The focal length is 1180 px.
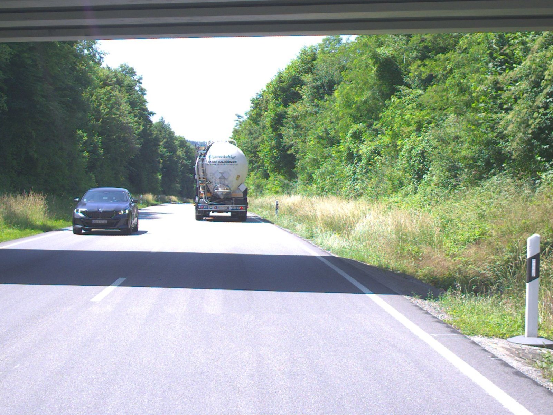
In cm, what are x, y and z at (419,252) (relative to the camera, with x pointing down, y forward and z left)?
(104, 2748, -331)

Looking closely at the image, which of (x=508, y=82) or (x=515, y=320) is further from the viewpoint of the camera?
(x=508, y=82)

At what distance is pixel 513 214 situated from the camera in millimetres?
27112

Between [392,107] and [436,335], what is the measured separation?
1984 inches

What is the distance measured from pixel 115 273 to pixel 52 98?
42224 mm

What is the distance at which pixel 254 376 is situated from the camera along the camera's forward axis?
376 inches

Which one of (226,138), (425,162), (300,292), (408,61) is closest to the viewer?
(300,292)

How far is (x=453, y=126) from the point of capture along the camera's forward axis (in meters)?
42.5

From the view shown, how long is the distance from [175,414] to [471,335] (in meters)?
5.40

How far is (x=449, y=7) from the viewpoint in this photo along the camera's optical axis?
22.4 metres

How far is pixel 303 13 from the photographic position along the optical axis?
23.0 metres

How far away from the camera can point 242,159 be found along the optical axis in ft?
181

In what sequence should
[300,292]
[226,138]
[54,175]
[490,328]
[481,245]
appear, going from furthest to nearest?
[54,175] → [226,138] → [481,245] → [300,292] → [490,328]

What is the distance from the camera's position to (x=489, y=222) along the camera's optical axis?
28.9 m

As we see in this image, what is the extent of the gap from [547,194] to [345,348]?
17294 millimetres

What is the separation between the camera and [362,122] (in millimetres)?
65698

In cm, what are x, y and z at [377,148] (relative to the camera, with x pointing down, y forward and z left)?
(-301, 6071, -517)

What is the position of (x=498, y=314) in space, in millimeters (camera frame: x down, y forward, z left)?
(1248, 13962, -2616)

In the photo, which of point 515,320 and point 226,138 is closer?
point 515,320

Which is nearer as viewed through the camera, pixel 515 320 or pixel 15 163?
pixel 515 320

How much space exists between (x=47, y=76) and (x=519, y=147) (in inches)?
1609

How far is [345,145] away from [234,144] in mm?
17421

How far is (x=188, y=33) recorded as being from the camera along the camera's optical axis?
84.8 feet
